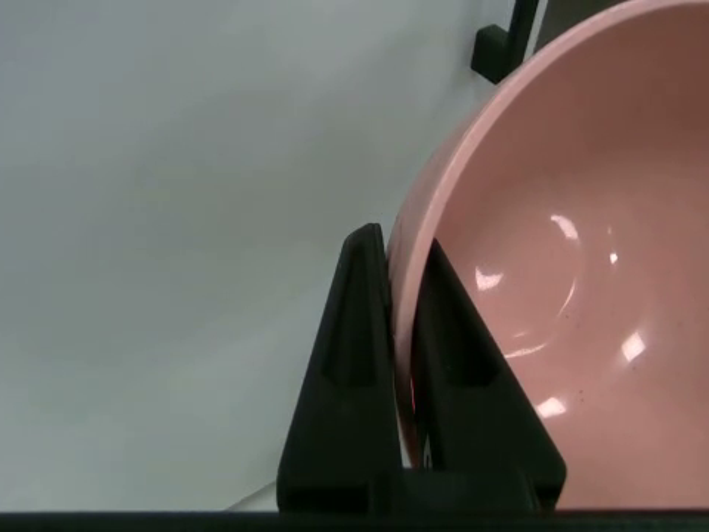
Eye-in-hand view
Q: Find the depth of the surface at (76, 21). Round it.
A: ~14 cm
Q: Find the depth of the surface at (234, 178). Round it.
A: ~21 cm
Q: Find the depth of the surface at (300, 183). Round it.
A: ~24 cm
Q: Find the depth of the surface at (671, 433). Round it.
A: ~16 cm
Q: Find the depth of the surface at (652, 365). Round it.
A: ~17 cm
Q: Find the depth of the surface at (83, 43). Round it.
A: ~15 cm
